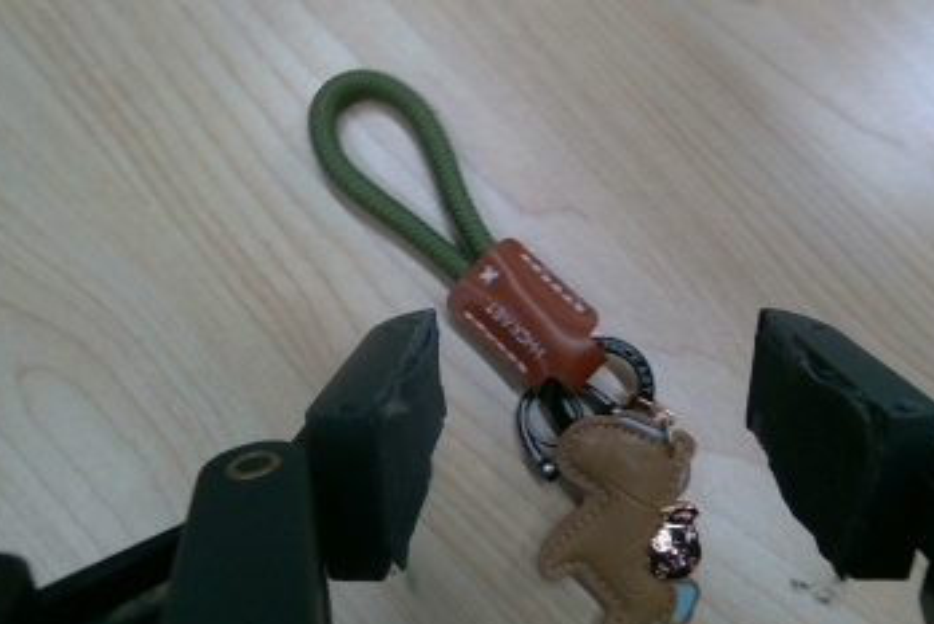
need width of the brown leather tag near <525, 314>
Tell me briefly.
The brown leather tag near <525, 314> has a width of 0.9 inches.
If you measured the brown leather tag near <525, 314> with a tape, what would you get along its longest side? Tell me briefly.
The estimate for the length of the brown leather tag near <525, 314> is 1.5 inches.
